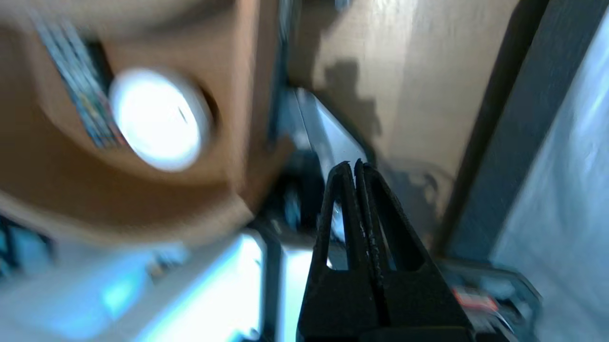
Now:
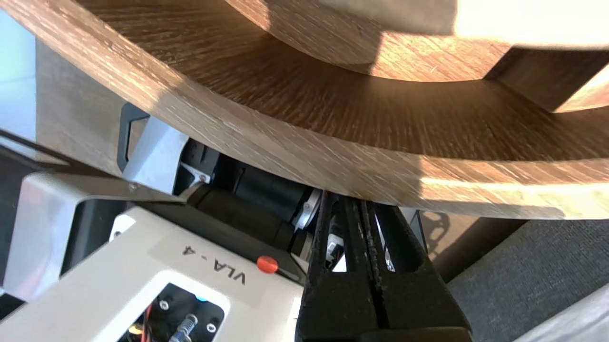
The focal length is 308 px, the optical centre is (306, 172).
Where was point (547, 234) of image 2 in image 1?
[498, 142]
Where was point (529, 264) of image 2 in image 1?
[494, 174]
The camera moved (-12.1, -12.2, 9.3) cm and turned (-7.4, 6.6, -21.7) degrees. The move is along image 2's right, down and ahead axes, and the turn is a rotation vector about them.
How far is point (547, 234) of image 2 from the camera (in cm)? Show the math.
Match in image 1: (498, 142)
Lens distortion: small
With the camera's turn undone = (498, 142) rotated by (7.4, -6.6, 21.7) degrees = (458, 169)
Parallax in x = 458 - 547 = -89 px
Pixels from centre = 458 - 306 = 152 px
Depth = (focal length * move right - pixels from centre * move ahead) / parallax = (308 * (-12.1) - 152 * 9.3) / (-89) = (-3726.8 - 1413.6) / (-89) = -5140.4 / (-89) = 57.8 cm
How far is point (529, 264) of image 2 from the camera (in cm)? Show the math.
Match in image 1: (494, 174)
Lens distortion: small
With the camera's turn undone = (494, 174) rotated by (7.4, -6.6, 21.7) degrees = (442, 195)
Parallax in x = 442 - 529 = -87 px
Pixels from centre = 442 - 306 = 136 px
Depth = (focal length * move right - pixels from centre * move ahead) / parallax = (308 * (-12.1) - 136 * 9.3) / (-87) = (-3726.8 - 1264.8) / (-87) = -4991.6 / (-87) = 57.4 cm
